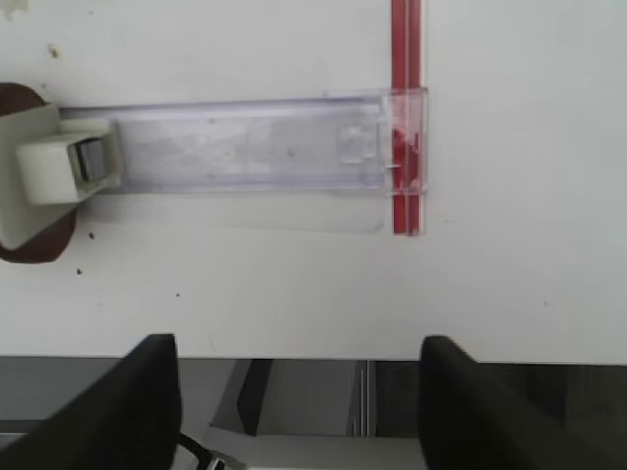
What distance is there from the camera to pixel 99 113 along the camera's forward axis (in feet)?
0.684

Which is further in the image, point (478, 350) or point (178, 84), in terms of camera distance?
point (478, 350)

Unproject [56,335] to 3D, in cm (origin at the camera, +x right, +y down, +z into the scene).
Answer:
(-11.4, 4.5, 24.5)

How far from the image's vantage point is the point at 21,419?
48.9cm

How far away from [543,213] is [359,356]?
0.306 ft

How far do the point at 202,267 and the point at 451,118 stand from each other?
0.376 ft

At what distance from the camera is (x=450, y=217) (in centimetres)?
21.2

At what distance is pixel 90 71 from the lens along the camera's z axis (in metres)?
0.204

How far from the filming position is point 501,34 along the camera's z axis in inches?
7.47

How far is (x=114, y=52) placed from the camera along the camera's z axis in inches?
7.91

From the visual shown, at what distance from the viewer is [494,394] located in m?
0.093

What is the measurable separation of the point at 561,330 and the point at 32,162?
0.203 m

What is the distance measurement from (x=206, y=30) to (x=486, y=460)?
168 mm

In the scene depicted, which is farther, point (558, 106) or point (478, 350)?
point (478, 350)

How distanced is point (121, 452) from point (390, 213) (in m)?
0.146

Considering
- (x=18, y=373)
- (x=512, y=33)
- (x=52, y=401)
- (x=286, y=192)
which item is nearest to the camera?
(x=512, y=33)

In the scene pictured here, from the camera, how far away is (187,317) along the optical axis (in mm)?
236

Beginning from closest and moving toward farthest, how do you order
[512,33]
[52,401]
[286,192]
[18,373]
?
[512,33] → [286,192] → [52,401] → [18,373]

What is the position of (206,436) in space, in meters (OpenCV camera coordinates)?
(-0.088, 0.166, 0.455)

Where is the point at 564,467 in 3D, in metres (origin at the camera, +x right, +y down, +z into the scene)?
(0.032, 0.030, 0.073)

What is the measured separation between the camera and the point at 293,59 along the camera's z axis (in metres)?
0.197

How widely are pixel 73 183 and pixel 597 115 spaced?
179 millimetres

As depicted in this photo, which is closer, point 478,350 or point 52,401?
point 478,350
